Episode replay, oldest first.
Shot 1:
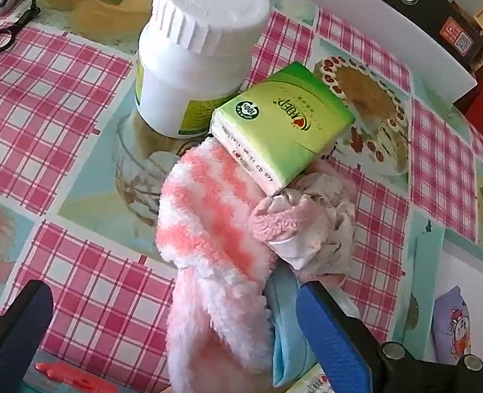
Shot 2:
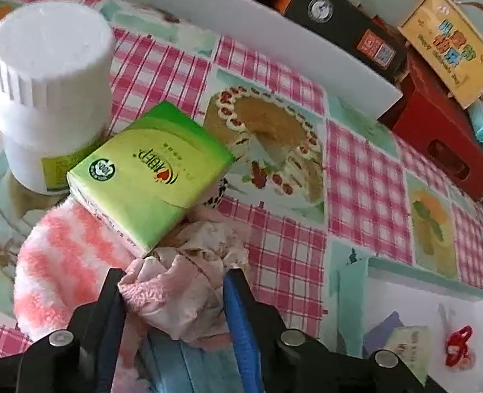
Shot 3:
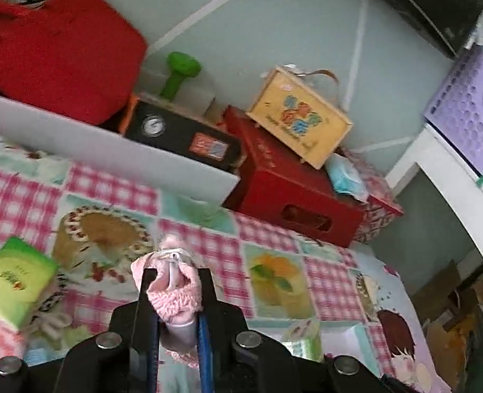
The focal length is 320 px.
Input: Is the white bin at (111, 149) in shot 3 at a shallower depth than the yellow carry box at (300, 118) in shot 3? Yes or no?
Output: Yes.
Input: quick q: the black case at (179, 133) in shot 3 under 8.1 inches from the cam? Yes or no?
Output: No.
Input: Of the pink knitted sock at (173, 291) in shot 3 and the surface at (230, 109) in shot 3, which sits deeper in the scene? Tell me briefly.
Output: the surface at (230, 109) in shot 3
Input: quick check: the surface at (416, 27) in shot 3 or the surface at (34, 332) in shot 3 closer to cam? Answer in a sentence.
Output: The surface at (34, 332) in shot 3 is closer to the camera.
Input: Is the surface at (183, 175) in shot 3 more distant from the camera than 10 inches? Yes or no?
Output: Yes.
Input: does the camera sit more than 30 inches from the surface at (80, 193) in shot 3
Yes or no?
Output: No.
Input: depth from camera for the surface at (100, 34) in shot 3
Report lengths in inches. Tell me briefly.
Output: 17.6 inches.
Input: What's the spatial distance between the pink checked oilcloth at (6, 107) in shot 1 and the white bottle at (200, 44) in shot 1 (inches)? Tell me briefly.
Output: About 5.4 inches, straight-line.
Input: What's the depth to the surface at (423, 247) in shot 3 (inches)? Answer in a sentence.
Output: It's roughly 52.9 inches from the lens.
